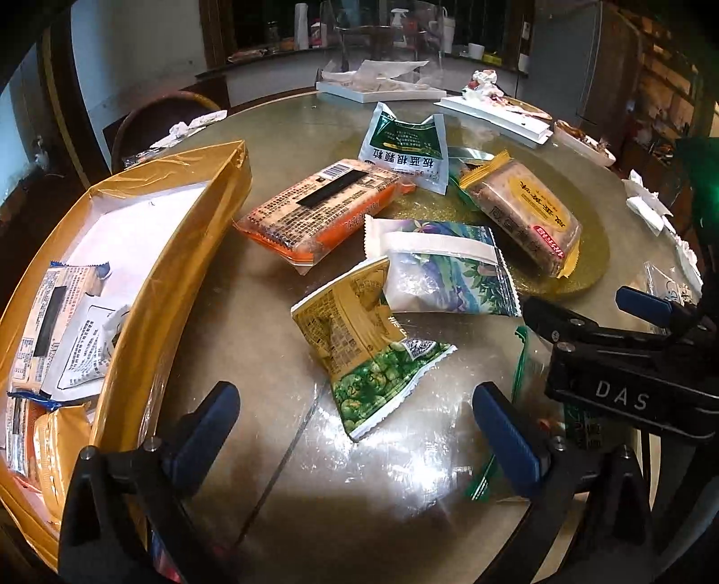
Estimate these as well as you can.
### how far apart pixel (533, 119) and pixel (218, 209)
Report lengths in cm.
About 63 centimeters

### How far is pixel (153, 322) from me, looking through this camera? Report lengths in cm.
About 10 centimeters

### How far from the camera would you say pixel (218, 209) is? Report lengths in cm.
About 15 centimeters

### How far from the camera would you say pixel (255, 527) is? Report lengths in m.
About 0.10 meters

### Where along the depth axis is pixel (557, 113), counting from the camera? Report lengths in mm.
About 932 millimeters

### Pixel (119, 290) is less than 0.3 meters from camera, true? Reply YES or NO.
YES

